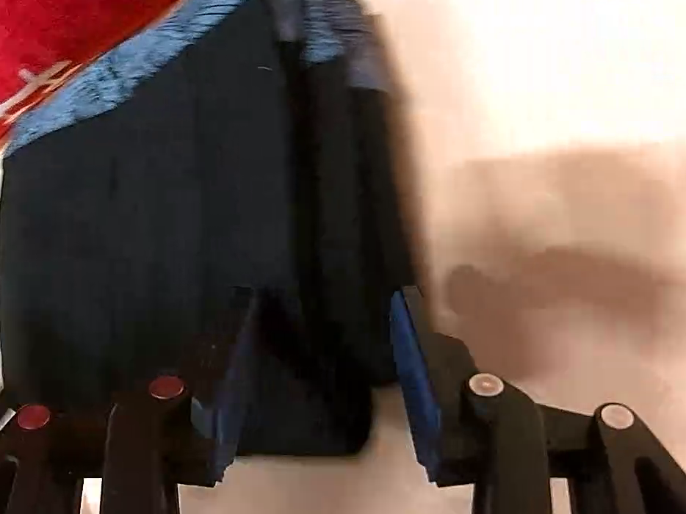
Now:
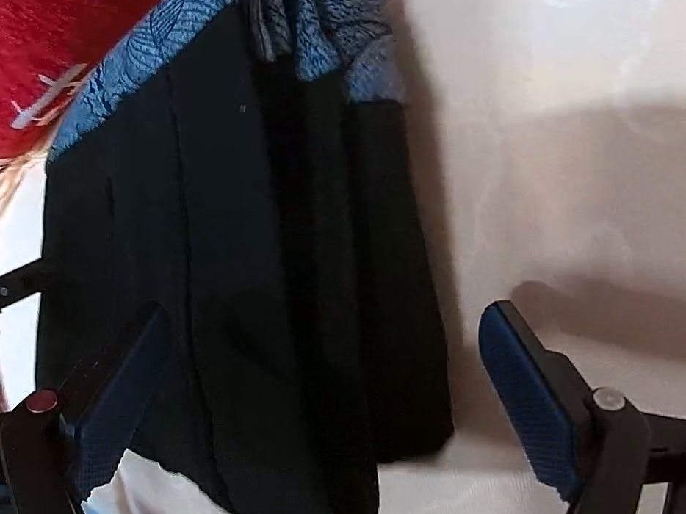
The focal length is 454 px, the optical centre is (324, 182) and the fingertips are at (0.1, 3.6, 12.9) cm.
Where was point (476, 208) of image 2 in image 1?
[442, 196]
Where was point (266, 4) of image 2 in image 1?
[285, 0]
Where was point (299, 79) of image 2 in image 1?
[311, 61]
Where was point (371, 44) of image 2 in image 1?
[361, 48]
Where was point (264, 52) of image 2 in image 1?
[285, 34]
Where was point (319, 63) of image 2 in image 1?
[330, 48]
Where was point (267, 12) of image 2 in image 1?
[286, 6]
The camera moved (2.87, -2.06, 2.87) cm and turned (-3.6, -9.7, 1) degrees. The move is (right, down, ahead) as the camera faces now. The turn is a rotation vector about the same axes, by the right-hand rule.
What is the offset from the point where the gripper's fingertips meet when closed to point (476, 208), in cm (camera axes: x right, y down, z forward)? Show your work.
Match in image 1: (442, 196)
Lens distortion: small
With the camera's turn undone = (442, 196) rotated by (3.6, 9.7, -1) degrees = (529, 164)
Shift in x = 529 - 476 = 53 px
Pixels from centre = 529 - 324 = 205 px
Depth = (focal length × move right - pixels from centre × move ahead) / shift = (454 × 2.87 - 205 × 2.87) / 53 = (1302.98 - 588.35) / 53 = 714.63 / 53 = 13.5 cm
Right of the camera ≈ 4.7 cm
Down from the camera ≈ 0.8 cm
Offset = (right, down, depth) - fingertips = (4.7, 0.8, 13.5) - (0.1, 3.6, 12.9) = (4.6, -2.8, 0.6) cm
Between the fingers? no
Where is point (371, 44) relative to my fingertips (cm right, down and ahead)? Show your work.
Match in image 1: (361, 48)
Lens distortion: small
With the camera's turn undone = (361, 48) rotated by (3.6, 9.7, -1) degrees = (439, 11)
Shift in x = 439 - 371 = 68 px
Pixels from centre = 439 - 324 = 115 px
Depth = (focal length × move right - pixels from centre × move ahead) / shift = (454 × 2.87 - 115 × 2.87) / 68 = (1302.98 - 330.05) / 68 = 972.93 / 68 = 14.3 cm
Right of the camera ≈ 1.5 cm
Down from the camera ≈ -4.5 cm
Offset = (right, down, depth) - fingertips = (1.5, -4.5, 14.3) - (0.1, 3.6, 12.9) = (1.4, -8.1, 1.4) cm
Between the fingers? no
